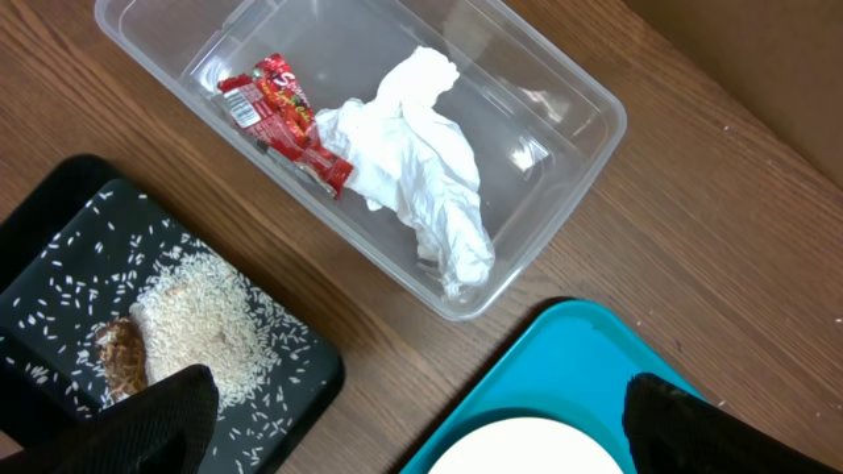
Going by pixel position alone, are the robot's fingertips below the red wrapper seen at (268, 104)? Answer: Yes.
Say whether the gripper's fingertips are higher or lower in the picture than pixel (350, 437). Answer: The gripper's fingertips are higher in the picture.
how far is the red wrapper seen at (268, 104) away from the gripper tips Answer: The red wrapper seen at (268, 104) is 12.5 in away.
